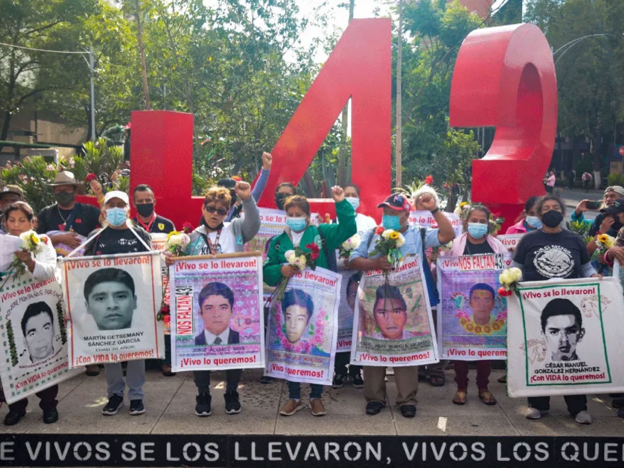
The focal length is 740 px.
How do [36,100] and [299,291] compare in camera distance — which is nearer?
[299,291]

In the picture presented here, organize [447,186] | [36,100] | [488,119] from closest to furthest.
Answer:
[488,119] < [447,186] < [36,100]

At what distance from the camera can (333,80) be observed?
9.61 meters

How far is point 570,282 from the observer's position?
234 inches

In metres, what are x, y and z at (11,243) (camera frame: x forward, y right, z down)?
(5.77, -2.36, 0.07)

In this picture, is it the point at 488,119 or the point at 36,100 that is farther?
the point at 36,100

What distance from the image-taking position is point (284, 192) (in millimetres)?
7574

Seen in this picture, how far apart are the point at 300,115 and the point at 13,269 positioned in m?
4.86

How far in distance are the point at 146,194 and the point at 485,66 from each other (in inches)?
197

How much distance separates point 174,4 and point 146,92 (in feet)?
11.8

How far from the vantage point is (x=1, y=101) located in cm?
3931

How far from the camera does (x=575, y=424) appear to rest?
5.82 m

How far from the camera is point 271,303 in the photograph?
622 centimetres

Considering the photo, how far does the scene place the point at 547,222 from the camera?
6.04 meters

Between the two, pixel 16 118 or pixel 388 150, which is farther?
pixel 16 118

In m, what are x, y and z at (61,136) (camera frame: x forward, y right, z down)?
(52.69, -17.97, -6.98)

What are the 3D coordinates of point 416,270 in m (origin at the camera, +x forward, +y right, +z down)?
(6.17, 0.87, 0.30)

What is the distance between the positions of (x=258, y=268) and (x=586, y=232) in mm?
4422

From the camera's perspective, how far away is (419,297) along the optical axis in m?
6.16

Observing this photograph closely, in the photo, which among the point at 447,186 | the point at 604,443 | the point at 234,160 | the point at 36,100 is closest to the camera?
the point at 604,443

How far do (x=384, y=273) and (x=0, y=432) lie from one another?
325 cm

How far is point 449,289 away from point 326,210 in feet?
9.93

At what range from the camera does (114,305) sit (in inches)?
239
